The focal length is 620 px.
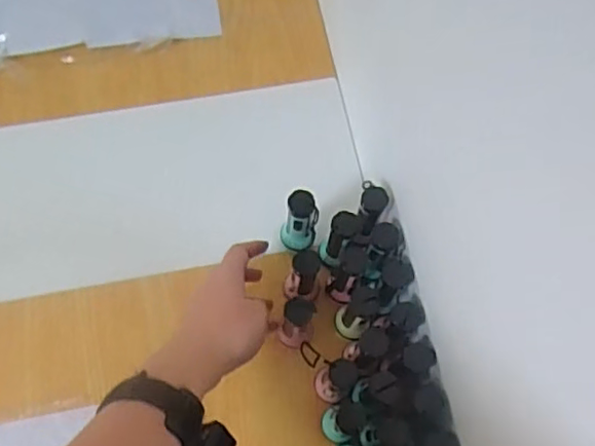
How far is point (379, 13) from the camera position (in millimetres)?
643

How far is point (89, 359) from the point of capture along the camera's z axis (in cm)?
62.5

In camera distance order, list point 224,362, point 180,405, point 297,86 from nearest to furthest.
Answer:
point 180,405
point 224,362
point 297,86

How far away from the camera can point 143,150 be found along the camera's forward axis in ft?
2.483

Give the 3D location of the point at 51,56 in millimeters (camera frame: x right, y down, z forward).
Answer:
(-299, -204, 761)

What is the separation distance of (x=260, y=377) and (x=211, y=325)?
0.476 feet

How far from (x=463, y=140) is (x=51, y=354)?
1.471ft

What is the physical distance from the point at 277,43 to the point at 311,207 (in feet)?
0.946

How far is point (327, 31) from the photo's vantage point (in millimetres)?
758

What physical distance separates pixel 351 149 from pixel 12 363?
424 millimetres

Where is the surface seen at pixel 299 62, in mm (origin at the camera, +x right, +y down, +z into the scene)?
(3, -195, 755)

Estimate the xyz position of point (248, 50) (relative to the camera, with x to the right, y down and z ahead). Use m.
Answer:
(-0.060, -0.211, 0.764)

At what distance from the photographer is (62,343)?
2.062ft

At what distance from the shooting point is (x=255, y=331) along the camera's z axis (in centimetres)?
51.1

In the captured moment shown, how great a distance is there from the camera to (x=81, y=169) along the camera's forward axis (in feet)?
2.502

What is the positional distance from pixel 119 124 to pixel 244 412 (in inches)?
14.69

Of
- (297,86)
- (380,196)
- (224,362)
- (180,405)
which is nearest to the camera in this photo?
(180,405)

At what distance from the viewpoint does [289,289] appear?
614mm

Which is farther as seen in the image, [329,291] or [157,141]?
[157,141]

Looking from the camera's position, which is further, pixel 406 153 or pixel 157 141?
pixel 157 141

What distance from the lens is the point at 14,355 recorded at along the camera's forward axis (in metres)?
0.628

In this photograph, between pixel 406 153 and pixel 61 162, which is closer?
pixel 406 153

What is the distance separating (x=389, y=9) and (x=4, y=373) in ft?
1.736
